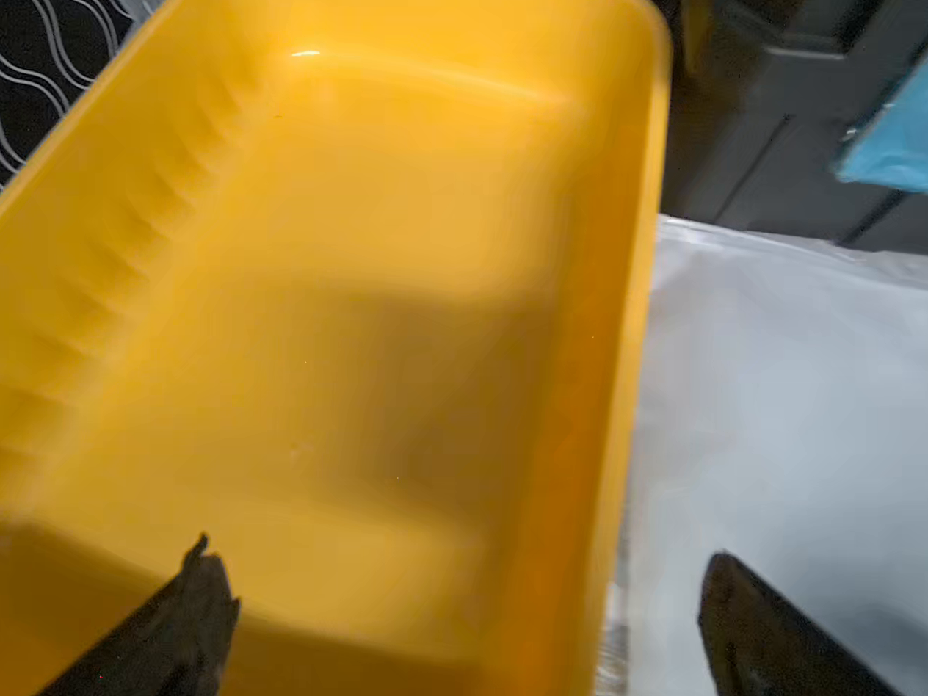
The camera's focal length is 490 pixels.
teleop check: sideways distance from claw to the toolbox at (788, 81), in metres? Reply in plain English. The lateral shift required before the jaws line up with the toolbox at (788, 81) is 0.110 metres right.
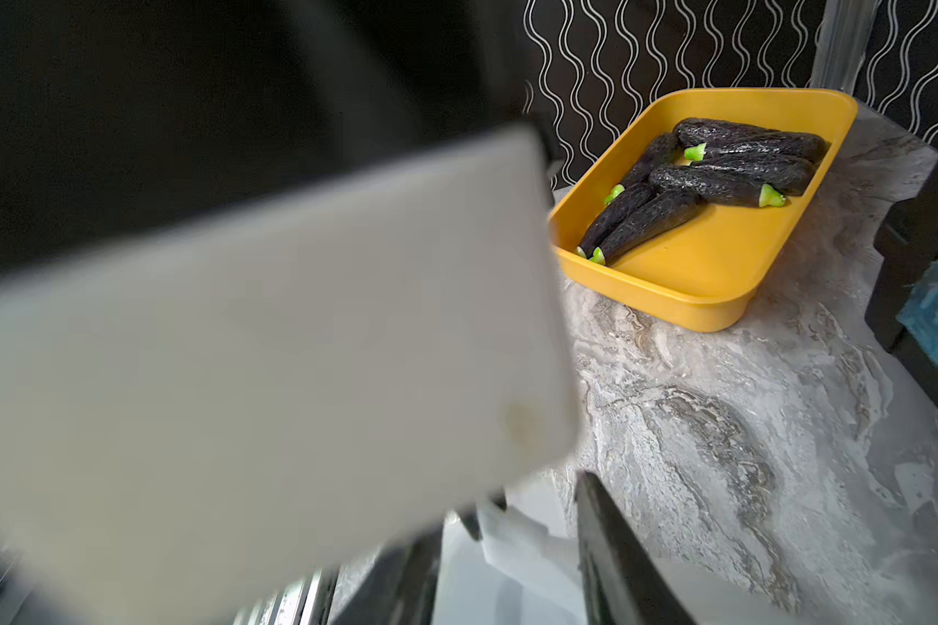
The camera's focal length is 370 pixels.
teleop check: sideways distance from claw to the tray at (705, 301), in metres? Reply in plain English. The lateral shift required before the jaws line up with the tray at (705, 301) is 0.175 metres right.
